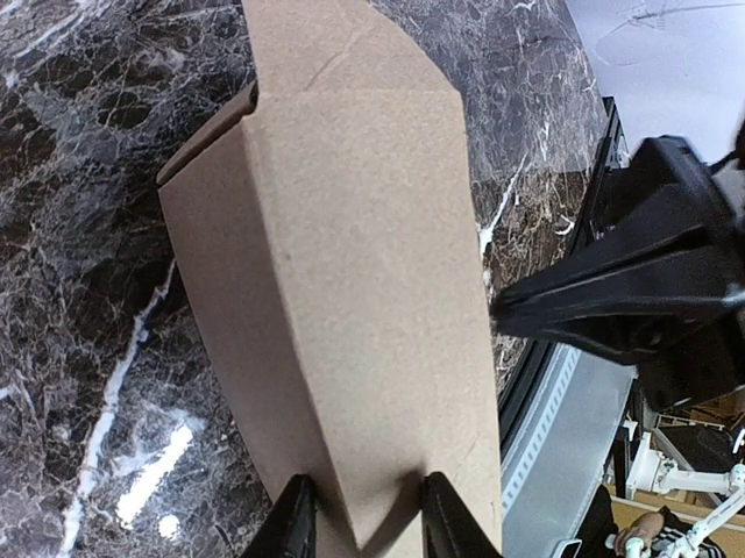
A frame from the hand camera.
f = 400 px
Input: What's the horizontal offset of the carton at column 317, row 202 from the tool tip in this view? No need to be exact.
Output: Left 1 cm
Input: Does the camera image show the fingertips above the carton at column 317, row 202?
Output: No
